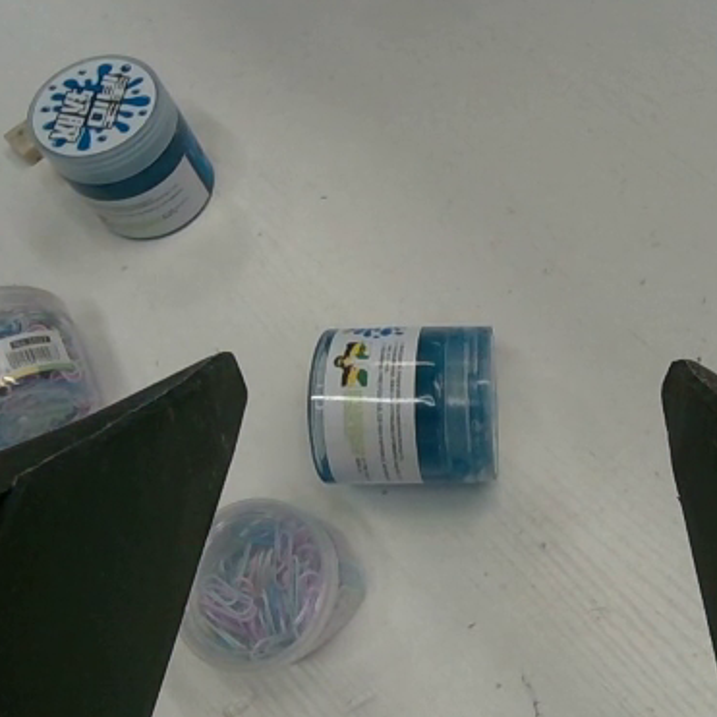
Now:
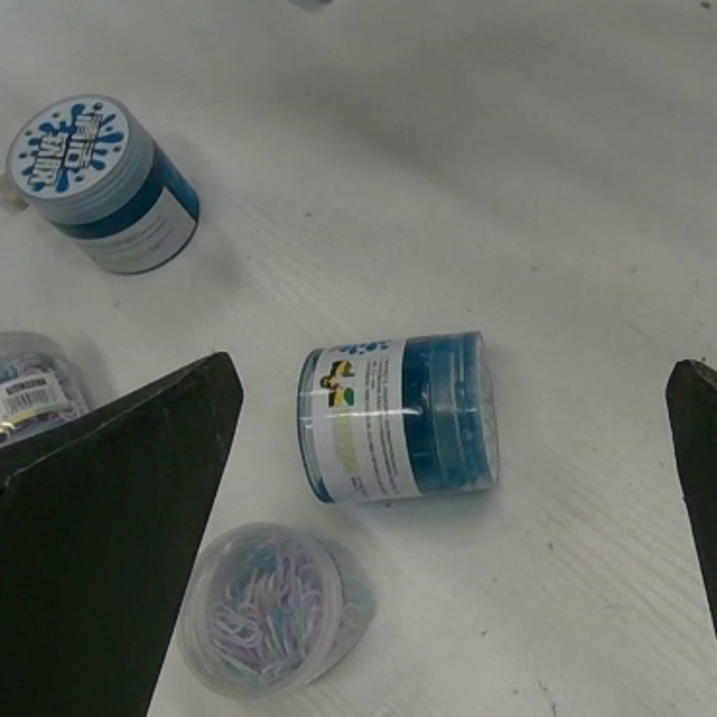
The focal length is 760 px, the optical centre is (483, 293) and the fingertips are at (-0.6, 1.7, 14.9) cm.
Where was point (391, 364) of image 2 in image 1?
[405, 350]
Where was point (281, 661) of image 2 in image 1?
[272, 638]
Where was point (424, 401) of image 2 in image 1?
[436, 389]
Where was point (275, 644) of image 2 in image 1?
[268, 620]
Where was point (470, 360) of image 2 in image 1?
[484, 353]
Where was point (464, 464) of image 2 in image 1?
[470, 455]
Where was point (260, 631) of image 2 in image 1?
[254, 605]
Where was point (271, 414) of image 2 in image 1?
[278, 392]
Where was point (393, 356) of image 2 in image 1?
[408, 342]
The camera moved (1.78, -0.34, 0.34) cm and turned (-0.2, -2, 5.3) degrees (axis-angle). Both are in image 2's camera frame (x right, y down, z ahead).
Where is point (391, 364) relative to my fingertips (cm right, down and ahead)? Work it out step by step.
In image 1: (405, 350)
Lens distortion: small
Without the rotation = (405, 350) rotated by (0.2, 2, -5.3) degrees = (437, 353)
Parallax in x = 437 - 391 = 46 px
Pixels from centre = 437 - 483 = -46 px
Depth = (focal length · move right - pixels from centre · move ahead) / parallax = (760 · 1.78 - (-46) · 0.34) / 46 = (1352.8 - (-15.64)) / 46 = 1368.44 / 46 = 29.7 cm
Right of the camera = (x - centre x) · depth / focal length = (391 - 483) · 29.7 / 760 = -3.6 cm
Down from the camera = (y - centre y) · depth / focal length = (364 - 293) · 29.7 / 760 = 2.8 cm
Offset = (right, down, depth) - fingertips = (-3.6, 2.8, 29.7) - (-0.6, 1.7, 14.9) = (-3.0, 1.1, 14.8) cm
Between the fingers? no
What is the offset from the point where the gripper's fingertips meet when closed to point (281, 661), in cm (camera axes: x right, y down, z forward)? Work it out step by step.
In image 1: (272, 638)
Lens distortion: small
Without the rotation = (272, 638) rotated by (0.2, 2, -5.3) degrees = (333, 649)
Parallax in x = 333 - 281 = 52 px
Pixels from centre = 333 - 483 = -150 px
Depth = (focal length · move right - pixels from centre · move ahead) / parallax = (760 · 1.78 - (-150) · 0.34) / 52 = (1352.8 - (-51)) / 52 = 1403.8 / 52 = 27.0 cm
Right of the camera ≈ -7.3 cm
Down from the camera ≈ 13.2 cm
Offset = (right, down, depth) - fingertips = (-7.3, 13.2, 27.0) - (-0.6, 1.7, 14.9) = (-6.7, 11.5, 12.1) cm
Between the fingers? no
